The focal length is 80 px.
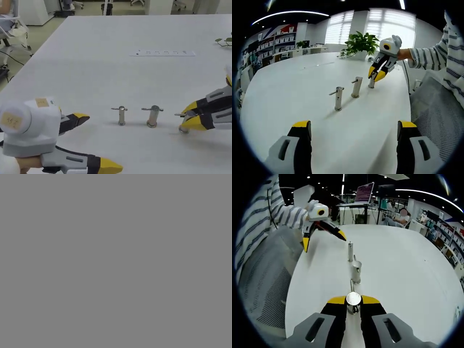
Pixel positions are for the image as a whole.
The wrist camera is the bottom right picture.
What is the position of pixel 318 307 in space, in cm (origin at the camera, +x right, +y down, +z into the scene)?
(-7.7, 10.3, 14.0)

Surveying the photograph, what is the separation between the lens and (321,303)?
147 millimetres

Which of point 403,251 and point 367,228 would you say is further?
point 367,228

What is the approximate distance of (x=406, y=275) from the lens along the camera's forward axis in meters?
0.204

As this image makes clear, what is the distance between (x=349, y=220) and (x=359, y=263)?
202.9 cm

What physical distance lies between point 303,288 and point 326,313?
0.508 ft

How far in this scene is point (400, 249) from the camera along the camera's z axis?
31.5 centimetres

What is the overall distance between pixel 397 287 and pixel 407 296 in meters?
0.044

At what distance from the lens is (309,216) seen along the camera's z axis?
0.205 m

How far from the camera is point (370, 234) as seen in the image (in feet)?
1.363

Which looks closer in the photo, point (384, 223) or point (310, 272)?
point (310, 272)

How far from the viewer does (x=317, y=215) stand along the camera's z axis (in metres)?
0.217

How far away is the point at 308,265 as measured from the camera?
0.762ft

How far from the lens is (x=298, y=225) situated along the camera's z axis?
24.6 cm

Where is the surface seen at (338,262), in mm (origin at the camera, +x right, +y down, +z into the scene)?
(-44, 4, 245)

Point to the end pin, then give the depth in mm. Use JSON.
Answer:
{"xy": [353, 298], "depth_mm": 98}

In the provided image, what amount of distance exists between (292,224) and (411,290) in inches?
20.04

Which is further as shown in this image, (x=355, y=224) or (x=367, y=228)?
(x=355, y=224)
